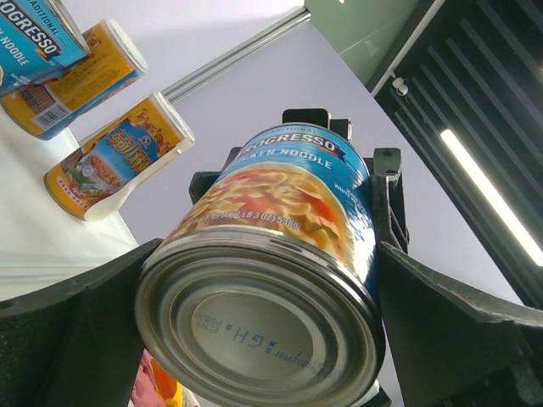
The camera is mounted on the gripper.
**Question:** how far to the blue-labelled can @ column 257, row 313 from the fingertips
**Answer:** about 5.1 cm

